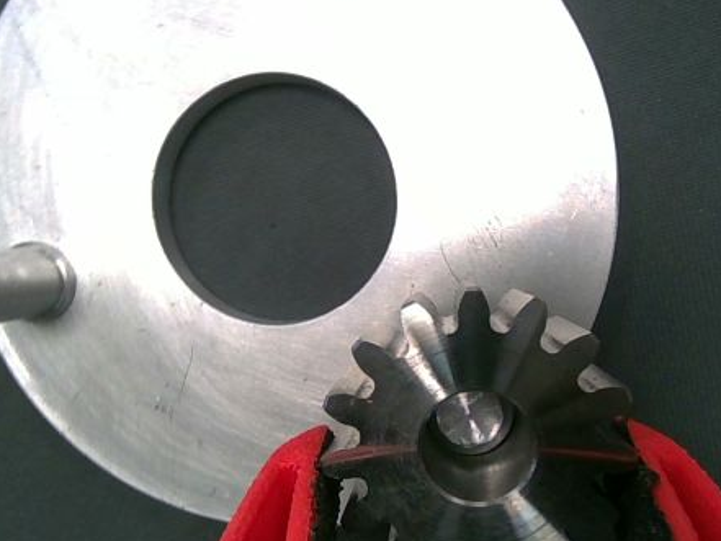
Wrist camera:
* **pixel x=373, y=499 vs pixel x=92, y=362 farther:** Pixel x=92, y=362.
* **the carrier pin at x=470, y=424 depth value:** 8 centimeters.
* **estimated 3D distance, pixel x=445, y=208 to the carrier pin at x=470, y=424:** 5 centimeters.
